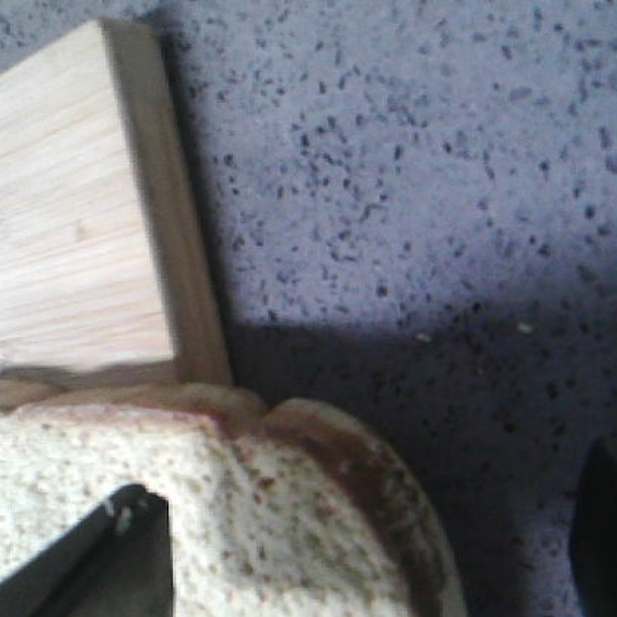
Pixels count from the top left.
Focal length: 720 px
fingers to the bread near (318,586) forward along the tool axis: 0.9 cm
